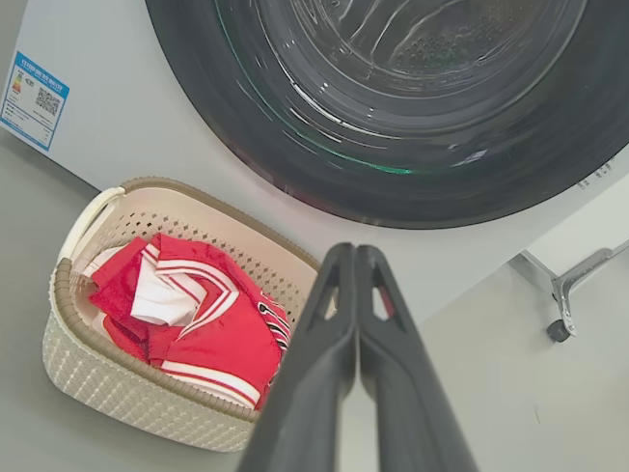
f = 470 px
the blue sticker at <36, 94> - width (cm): 6.9
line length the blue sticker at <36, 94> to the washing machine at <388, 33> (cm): 40.8
